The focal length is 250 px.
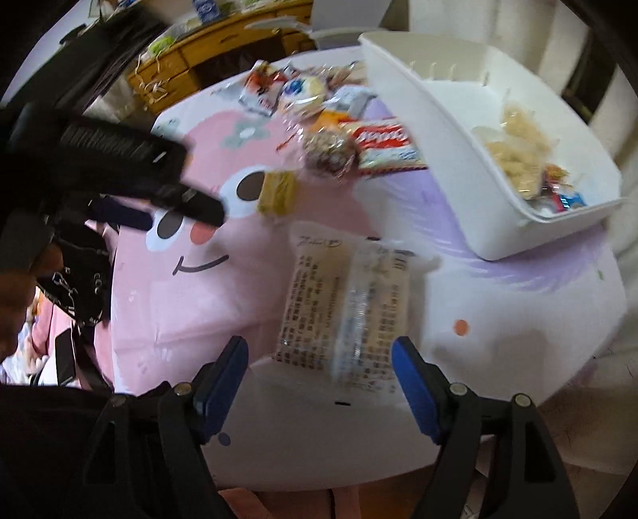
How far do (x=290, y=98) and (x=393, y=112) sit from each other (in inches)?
4.84

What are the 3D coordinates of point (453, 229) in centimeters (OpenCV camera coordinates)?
(11.7, -4.0, 18.7)

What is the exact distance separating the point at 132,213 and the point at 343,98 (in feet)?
0.851

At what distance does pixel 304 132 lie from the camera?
8.97 inches

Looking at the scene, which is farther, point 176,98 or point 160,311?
point 176,98

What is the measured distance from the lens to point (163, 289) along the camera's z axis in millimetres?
218

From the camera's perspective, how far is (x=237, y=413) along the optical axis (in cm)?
16.9

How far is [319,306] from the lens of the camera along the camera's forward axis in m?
0.141

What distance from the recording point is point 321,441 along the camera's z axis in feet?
0.504

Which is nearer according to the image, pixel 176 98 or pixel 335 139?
pixel 335 139

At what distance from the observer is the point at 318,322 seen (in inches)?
5.42

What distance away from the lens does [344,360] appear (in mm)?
130

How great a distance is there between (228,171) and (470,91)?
386 millimetres

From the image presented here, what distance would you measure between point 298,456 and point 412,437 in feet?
0.292

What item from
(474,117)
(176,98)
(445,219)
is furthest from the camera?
(176,98)

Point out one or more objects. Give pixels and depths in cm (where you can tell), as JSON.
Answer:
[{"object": "wooden desk", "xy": [223, 44]}, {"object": "pale printed snack packet", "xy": [347, 300], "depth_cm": 13.9}, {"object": "white bin", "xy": [459, 132], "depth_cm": 12.4}]

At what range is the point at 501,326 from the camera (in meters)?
0.156

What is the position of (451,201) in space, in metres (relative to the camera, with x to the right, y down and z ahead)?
(0.114, -0.064, 0.182)
